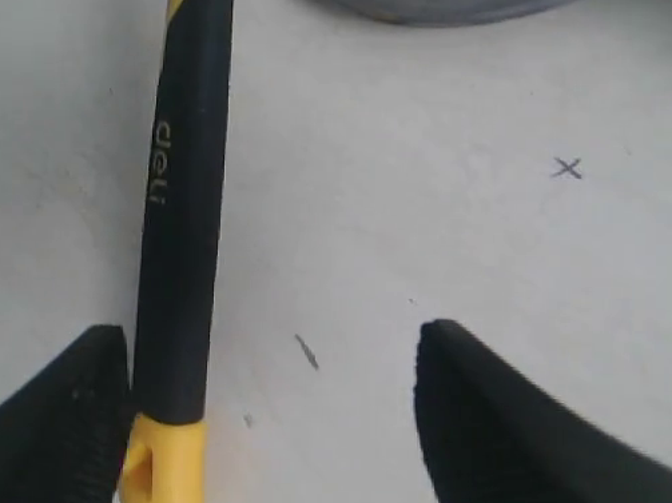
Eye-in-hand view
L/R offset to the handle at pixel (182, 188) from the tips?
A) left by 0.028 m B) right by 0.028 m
A)
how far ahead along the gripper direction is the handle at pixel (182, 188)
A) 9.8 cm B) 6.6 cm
A)
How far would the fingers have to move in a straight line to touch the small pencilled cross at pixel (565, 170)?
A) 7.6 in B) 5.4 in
B)
